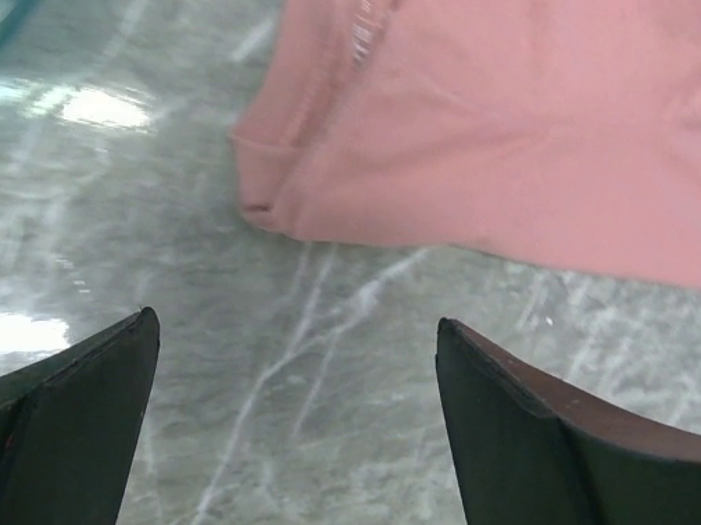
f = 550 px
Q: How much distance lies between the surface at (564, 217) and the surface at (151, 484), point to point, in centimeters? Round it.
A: 26cm
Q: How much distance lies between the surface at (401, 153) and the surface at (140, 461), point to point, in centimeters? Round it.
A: 20cm
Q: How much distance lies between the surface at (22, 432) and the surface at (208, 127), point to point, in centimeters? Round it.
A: 18cm
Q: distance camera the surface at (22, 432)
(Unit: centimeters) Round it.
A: 8cm
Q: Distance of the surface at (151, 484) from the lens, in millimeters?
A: 256mm
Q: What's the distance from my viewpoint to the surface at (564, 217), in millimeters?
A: 317mm
